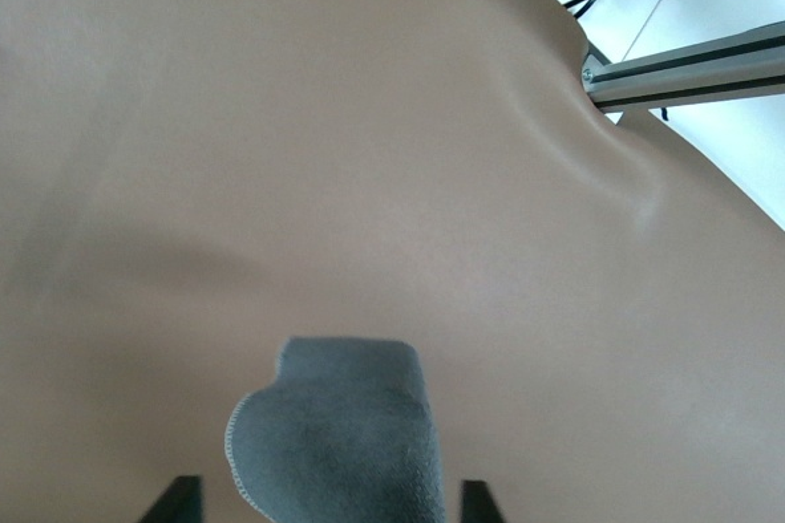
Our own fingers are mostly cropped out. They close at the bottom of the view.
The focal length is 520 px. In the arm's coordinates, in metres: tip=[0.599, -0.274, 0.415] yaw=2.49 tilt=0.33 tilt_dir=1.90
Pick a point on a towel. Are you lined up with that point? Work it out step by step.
Towel: at (347, 489)
Where the gripper would land: (308, 451)
Gap right in the picture ≈ 0.011 m
Gap up in the picture ≈ -0.007 m
Picture right, in the arm's axes = (cos(yaw), sin(yaw)) = (cos(2.49), sin(2.49)) = (-0.795, 0.606)
Picture up, in the arm's axes = (-sin(yaw), cos(yaw)) = (-0.606, -0.795)
Move = gap right * picture right + gap up * picture up = 0.011 * (-0.795, 0.606) + (-0.007) * (-0.606, -0.795) = (-0.005, 0.012) m
Target = tip + move = (0.599, -0.274) + (-0.005, 0.012) = (0.594, -0.262) m
Length of the move = sqrt((-0.005)^2 + 0.012^2) = 0.013 m
Lined up (within 0.02 m)? 0.013 < 0.02, so yes
